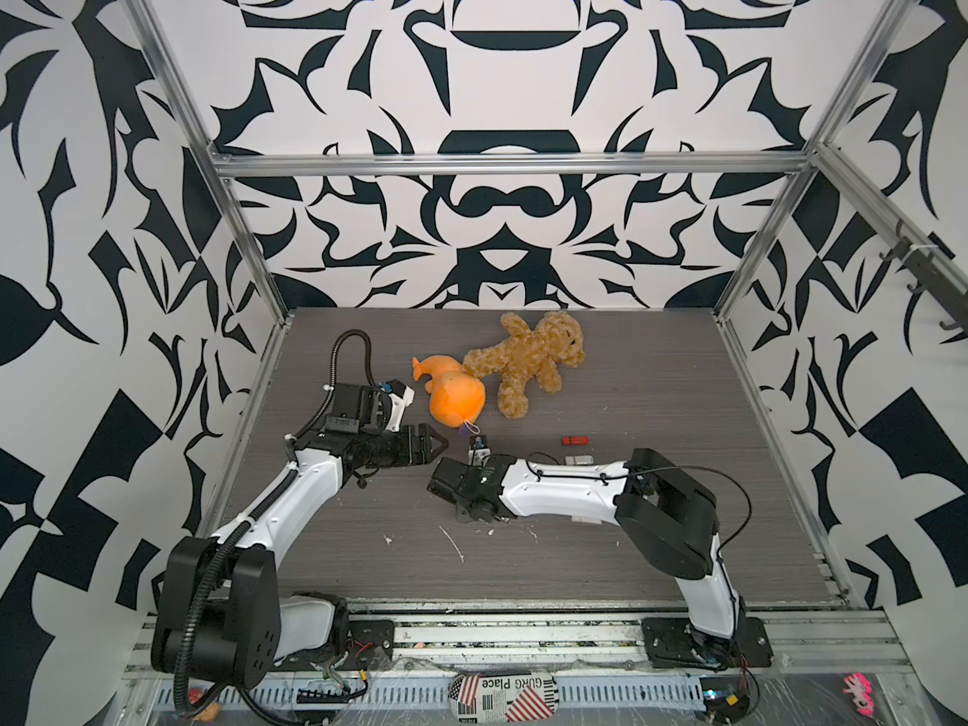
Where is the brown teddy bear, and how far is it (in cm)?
(539, 350), 106.1 cm
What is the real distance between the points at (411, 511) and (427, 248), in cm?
59.9
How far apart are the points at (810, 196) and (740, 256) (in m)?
0.201
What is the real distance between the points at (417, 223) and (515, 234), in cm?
22.9
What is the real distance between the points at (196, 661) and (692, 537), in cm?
49.4
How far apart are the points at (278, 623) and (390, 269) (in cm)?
85.7
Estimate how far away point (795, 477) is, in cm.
99.8
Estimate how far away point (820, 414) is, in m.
0.934
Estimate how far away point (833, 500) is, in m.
0.911
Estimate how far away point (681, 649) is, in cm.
74.7
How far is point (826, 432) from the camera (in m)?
0.920
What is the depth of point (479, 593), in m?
0.809
